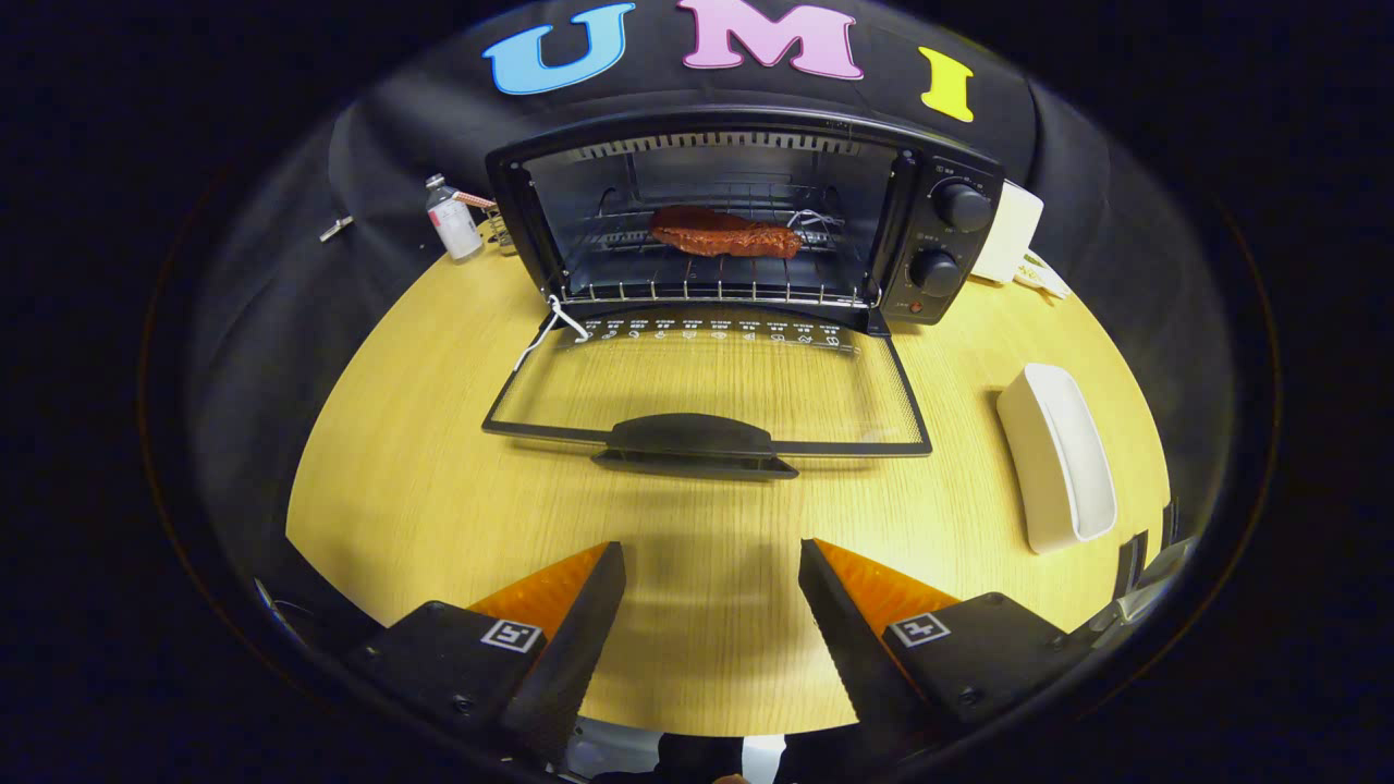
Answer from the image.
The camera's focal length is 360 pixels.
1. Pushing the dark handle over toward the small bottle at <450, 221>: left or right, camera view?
left
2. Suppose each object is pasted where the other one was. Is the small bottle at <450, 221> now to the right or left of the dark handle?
right
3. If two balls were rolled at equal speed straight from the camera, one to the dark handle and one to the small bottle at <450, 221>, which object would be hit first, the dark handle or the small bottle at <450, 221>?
the dark handle
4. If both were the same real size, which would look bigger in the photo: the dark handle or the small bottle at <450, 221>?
the dark handle
